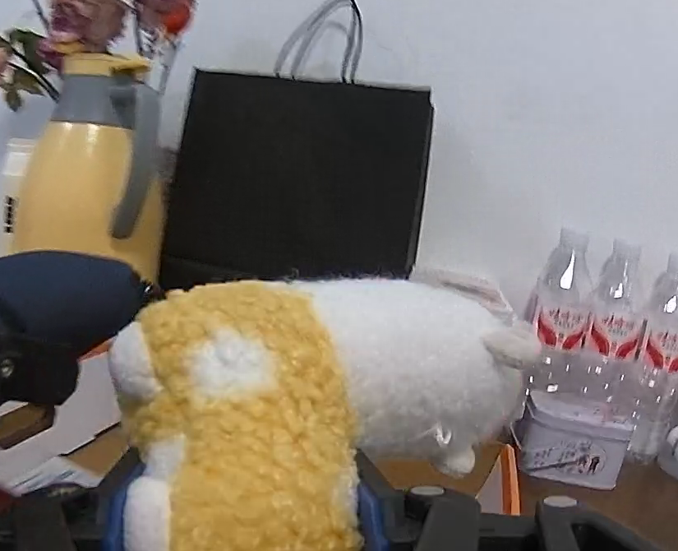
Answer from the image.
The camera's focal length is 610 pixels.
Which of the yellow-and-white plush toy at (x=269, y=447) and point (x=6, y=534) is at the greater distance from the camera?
The yellow-and-white plush toy at (x=269, y=447)
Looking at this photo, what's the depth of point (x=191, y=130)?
~603 millimeters
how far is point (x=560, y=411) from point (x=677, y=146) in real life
~326 millimeters
